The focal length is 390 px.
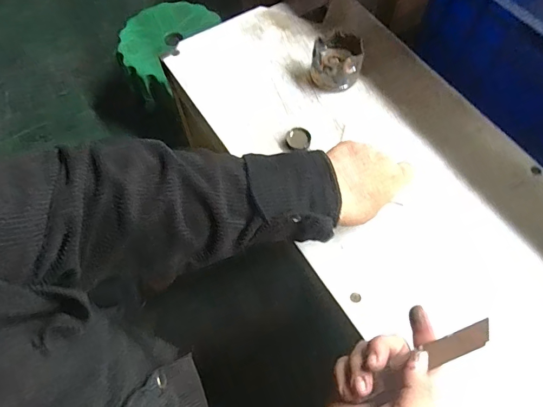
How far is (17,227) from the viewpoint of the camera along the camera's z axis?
0.249 meters

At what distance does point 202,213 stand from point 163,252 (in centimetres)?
4.6

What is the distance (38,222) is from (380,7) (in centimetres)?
68.9

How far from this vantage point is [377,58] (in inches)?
21.85

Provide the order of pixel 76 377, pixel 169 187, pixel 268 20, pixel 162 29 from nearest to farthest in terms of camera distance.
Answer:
pixel 76 377 < pixel 169 187 < pixel 268 20 < pixel 162 29

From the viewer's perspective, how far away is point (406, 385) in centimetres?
26.7

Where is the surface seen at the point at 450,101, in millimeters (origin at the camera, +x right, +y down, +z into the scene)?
(236, -135, 508)

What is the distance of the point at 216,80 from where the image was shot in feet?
1.755

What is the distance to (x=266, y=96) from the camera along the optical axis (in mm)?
521

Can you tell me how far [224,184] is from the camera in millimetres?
320

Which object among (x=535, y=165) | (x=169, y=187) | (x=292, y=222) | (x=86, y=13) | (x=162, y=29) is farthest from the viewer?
(x=86, y=13)

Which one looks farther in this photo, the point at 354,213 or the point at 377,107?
the point at 377,107

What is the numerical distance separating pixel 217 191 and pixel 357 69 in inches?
11.30

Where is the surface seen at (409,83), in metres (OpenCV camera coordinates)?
(0.191, -0.167, 0.536)

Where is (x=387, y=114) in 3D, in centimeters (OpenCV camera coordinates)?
(15.2, -11.6, 50.6)

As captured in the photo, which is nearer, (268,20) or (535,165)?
(535,165)

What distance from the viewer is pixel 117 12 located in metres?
1.499

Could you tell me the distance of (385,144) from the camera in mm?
475

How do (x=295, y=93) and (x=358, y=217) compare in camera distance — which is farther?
(x=295, y=93)

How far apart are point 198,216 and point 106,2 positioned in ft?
5.045

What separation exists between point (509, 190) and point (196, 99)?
16.02 inches

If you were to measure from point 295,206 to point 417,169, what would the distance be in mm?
207

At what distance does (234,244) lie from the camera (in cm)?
33.9
